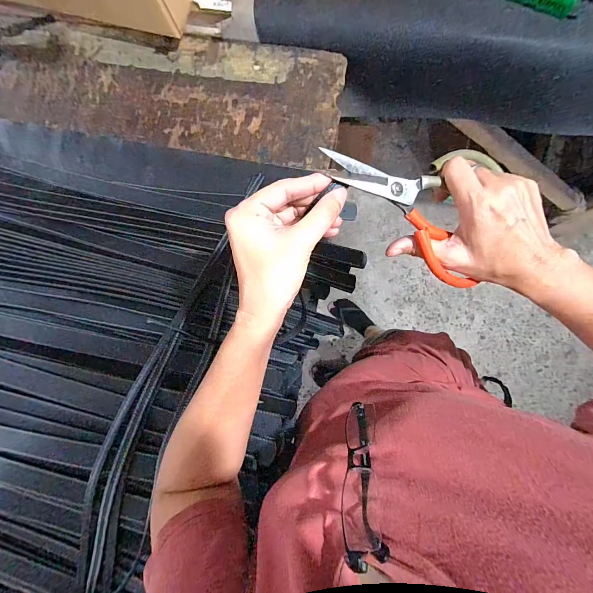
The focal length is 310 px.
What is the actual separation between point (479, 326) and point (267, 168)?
111.6cm

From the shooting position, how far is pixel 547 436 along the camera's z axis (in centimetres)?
21.4

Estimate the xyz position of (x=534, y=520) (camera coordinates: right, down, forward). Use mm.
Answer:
(135, 127, 173)

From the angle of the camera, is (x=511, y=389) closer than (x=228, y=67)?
No

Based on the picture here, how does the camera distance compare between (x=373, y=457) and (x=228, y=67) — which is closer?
(x=373, y=457)

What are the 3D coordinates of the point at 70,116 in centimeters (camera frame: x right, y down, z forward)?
(-46.9, -37.5, 63.6)

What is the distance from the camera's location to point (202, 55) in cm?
60.2

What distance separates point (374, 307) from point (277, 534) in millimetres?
1127

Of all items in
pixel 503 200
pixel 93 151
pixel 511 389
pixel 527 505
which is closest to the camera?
pixel 527 505

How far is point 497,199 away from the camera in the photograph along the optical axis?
241mm

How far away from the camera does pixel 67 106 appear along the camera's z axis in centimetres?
63.9

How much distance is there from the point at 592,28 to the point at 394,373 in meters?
0.628

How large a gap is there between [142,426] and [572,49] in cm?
89.0

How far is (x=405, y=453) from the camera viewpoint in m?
0.251

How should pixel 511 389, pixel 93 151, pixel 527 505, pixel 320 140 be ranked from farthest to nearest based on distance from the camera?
1. pixel 511 389
2. pixel 93 151
3. pixel 320 140
4. pixel 527 505

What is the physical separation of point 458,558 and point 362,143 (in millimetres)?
1374

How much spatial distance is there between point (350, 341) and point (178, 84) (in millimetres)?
1036

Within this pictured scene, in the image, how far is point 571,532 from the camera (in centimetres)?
16.0

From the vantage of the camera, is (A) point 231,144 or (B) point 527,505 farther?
(A) point 231,144

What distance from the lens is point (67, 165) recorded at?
0.626m

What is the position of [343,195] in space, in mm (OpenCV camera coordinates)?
(37, -80, 243)

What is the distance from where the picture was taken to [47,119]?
645 mm

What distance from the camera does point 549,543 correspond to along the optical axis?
0.532ft
